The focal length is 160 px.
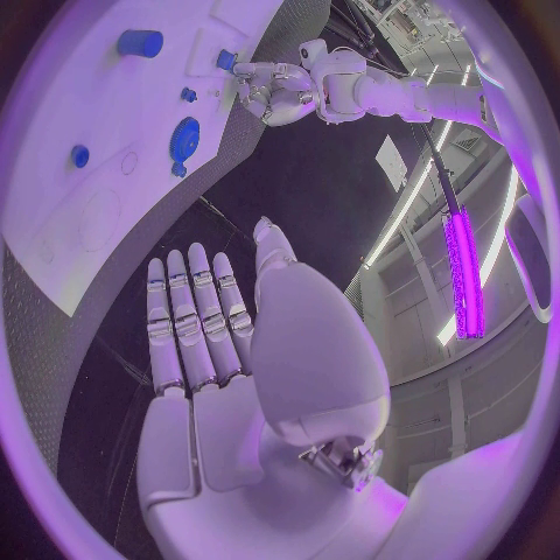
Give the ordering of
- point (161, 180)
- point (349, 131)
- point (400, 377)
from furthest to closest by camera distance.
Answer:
point (400, 377)
point (349, 131)
point (161, 180)

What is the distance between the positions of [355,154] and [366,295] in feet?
5.572

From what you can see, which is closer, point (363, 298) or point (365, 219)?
point (365, 219)

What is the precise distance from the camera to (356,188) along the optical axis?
34.12 inches

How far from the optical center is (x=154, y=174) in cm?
15.9

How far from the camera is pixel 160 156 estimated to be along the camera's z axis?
0.152m

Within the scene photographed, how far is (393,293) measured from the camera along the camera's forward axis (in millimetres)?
2302

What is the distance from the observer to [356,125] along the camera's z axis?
69.3cm

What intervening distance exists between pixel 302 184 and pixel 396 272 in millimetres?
2593

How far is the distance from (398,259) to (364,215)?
87.77 inches

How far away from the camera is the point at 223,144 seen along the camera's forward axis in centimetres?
31.6

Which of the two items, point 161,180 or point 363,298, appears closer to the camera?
point 161,180

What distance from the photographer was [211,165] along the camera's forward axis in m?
0.330

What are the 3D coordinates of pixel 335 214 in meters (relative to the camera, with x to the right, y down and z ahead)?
(0.396, -0.335, 0.936)

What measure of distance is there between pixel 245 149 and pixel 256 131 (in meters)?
0.071

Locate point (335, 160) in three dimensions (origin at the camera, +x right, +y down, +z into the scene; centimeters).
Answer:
(36.9, -57.0, 80.0)

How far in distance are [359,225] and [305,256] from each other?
0.425 metres

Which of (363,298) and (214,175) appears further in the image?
(363,298)

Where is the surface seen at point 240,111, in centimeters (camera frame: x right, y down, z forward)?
(-7.8, -31.7, 28.6)

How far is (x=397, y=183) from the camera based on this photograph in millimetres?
840

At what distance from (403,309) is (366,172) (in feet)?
7.233

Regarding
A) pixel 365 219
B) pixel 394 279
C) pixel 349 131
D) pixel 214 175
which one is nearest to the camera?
pixel 214 175

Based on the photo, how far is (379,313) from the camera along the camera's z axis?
209.2cm
